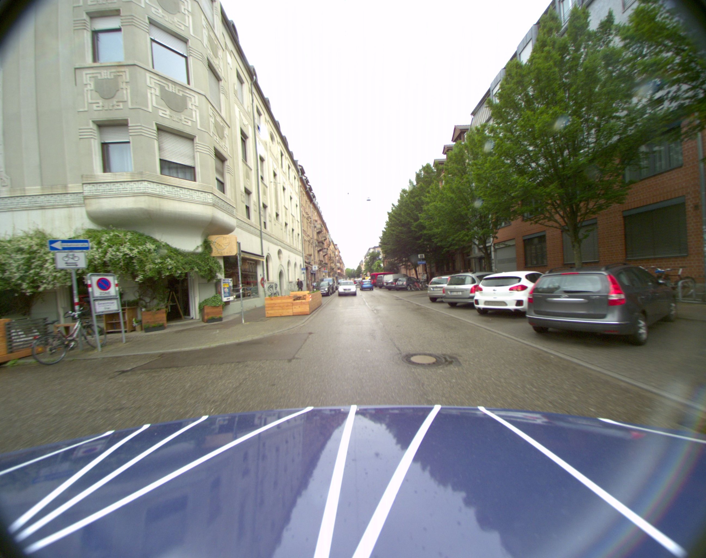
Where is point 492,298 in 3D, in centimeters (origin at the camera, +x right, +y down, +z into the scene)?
(453, 55, 814)

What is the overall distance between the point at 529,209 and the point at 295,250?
21871mm

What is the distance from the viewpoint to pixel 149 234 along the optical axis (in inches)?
350

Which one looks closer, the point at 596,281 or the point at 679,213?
the point at 596,281

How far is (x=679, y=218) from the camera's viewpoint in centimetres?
1047

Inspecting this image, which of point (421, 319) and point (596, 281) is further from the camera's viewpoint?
point (421, 319)

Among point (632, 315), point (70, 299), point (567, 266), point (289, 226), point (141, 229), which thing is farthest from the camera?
point (289, 226)

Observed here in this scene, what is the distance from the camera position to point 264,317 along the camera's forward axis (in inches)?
478

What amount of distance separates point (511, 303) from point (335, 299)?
14.4m

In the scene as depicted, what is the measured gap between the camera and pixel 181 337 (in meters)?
8.28

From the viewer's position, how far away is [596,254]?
46.3 feet

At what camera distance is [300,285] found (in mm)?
24543

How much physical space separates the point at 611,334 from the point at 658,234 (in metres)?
11.8

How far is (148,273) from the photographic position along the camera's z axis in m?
8.19

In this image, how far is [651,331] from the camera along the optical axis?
4.97 m

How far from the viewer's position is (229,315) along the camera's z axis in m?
12.0

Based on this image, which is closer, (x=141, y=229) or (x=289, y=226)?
(x=141, y=229)

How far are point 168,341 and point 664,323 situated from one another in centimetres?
1321

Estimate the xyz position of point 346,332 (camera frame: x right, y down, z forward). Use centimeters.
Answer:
(-26, 157, 771)

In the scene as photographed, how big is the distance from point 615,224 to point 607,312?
12.8 meters

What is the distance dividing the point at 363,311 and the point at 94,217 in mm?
10922

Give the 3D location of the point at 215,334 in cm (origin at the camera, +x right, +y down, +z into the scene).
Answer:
(-469, 178, 837)

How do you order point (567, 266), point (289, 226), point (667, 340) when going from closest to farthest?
1. point (667, 340)
2. point (567, 266)
3. point (289, 226)
